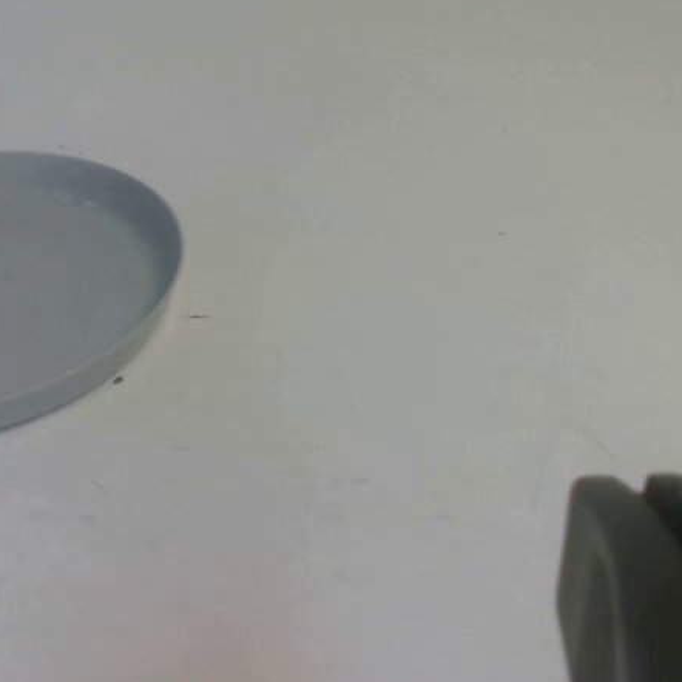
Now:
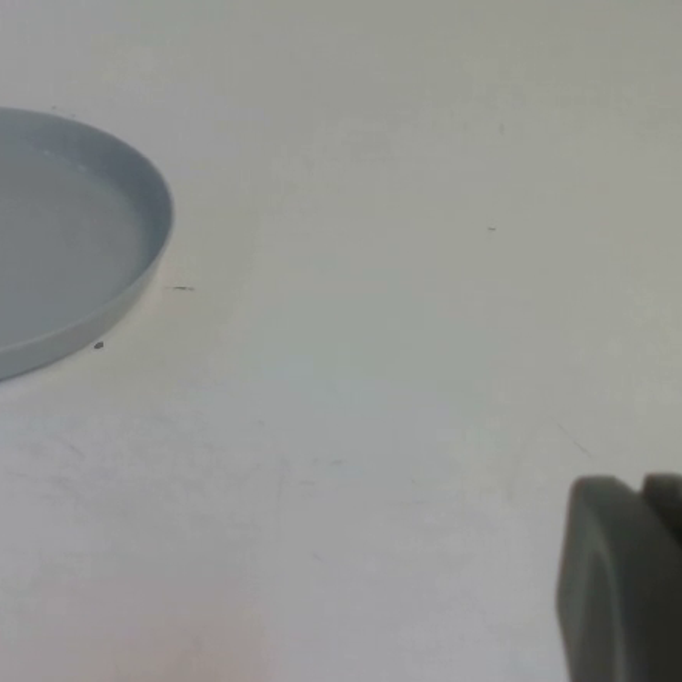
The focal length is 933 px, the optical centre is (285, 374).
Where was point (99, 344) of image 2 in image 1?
[118, 379]
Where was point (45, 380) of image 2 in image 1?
[67, 418]
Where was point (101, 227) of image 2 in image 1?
[112, 262]
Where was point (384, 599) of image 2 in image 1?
[414, 616]
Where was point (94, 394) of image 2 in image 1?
[116, 429]
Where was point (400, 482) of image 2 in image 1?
[423, 496]
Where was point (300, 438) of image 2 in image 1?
[320, 459]
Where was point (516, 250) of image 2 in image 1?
[526, 253]
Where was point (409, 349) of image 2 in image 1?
[424, 361]
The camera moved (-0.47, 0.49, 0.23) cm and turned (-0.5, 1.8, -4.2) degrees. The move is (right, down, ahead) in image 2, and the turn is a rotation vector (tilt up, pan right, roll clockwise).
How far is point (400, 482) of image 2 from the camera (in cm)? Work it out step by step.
Match in image 1: (423, 496)
Lens distortion: small
Corrected for the turn = (423, 496) rotated by (0.5, -1.8, 4.2) degrees = (384, 496)
Parallax in x = 384 − 400 = -16 px
Pixels from centre = 384 − 285 = 99 px
Depth = (focal length × move right − pixels from centre × move ahead) ÷ parallax = (933 × (-0.47) − 99 × 0.23) ÷ (-16) = (-438.51 − 22.77) ÷ (-16) = -461.28 ÷ (-16) = 28.8 cm
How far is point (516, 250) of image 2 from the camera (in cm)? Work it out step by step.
Match in image 1: (526, 253)
Lens distortion: small
Corrected for the turn = (526, 253) rotated by (0.5, -1.8, 4.2) degrees = (504, 262)
Parallax in x = 504 − 516 = -12 px
Pixels from centre = 504 − 285 = 219 px
Depth = (focal length × move right − pixels from centre × move ahead) ÷ parallax = (933 × (-0.47) − 219 × 0.23) ÷ (-12) = (-438.51 − 50.37) ÷ (-12) = -488.88 ÷ (-12) = 40.7 cm
